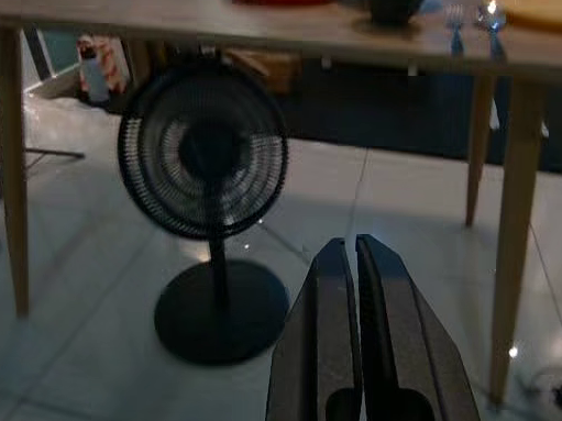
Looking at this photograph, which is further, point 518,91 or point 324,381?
point 518,91

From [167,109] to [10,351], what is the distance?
2.193ft

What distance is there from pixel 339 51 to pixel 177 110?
0.398 meters

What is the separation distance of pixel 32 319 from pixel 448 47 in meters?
1.088

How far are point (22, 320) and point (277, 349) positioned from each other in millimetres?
1216

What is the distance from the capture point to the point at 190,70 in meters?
0.790

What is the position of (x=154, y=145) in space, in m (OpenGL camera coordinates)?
(-0.236, 0.122, -0.845)

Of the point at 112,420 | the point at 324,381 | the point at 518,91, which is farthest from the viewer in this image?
the point at 112,420

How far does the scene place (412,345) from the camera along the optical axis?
7.1 cm

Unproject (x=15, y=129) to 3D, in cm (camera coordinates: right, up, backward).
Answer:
(-50.4, 15.6, -86.5)

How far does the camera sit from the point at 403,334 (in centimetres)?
7.2

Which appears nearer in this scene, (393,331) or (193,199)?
(393,331)

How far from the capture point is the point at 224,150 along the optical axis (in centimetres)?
83.6

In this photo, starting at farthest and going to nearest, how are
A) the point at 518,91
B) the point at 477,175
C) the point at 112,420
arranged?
1. the point at 477,175
2. the point at 112,420
3. the point at 518,91

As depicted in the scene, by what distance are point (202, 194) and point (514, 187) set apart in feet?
1.781

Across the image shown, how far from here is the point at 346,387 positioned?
65mm

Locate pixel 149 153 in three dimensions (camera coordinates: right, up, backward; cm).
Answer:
(-24.7, 10.8, -84.6)

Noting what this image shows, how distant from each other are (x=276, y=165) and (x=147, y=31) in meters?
0.345

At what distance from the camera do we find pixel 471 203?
1.355 meters

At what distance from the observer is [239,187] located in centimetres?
84.8

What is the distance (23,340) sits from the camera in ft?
3.450

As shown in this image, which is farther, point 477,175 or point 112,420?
point 477,175

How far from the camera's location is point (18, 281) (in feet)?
3.437
